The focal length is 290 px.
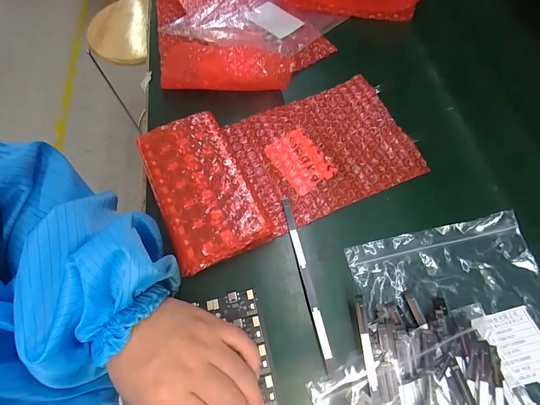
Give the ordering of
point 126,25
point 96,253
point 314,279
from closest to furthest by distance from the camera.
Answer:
point 96,253, point 314,279, point 126,25

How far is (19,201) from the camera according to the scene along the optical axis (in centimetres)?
20.0

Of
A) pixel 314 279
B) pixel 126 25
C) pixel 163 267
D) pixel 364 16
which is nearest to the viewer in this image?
pixel 163 267

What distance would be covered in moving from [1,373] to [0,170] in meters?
0.121

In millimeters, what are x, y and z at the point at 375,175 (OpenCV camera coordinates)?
(109, -27, 300)

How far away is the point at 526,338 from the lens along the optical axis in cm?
23.3

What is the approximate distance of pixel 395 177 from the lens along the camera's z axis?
0.299 metres

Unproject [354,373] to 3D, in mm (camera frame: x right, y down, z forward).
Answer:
(61, 125, 212)

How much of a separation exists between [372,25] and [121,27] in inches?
32.77

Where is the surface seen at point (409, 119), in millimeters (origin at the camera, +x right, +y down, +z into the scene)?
(153, -91, 319)

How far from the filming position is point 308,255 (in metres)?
0.272

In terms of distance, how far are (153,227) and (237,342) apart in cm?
11.5

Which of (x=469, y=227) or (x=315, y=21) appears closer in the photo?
(x=469, y=227)

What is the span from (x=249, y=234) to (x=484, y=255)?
0.692ft

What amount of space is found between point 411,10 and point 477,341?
15.80 inches

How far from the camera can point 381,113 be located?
32.5cm

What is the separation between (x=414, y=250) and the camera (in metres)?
0.265

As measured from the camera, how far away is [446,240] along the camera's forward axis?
0.886 ft

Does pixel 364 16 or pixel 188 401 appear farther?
pixel 364 16

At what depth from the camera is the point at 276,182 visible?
0.984 feet

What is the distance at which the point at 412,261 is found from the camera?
262 mm

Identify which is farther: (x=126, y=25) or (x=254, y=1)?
(x=126, y=25)

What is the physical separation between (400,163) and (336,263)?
0.418 feet
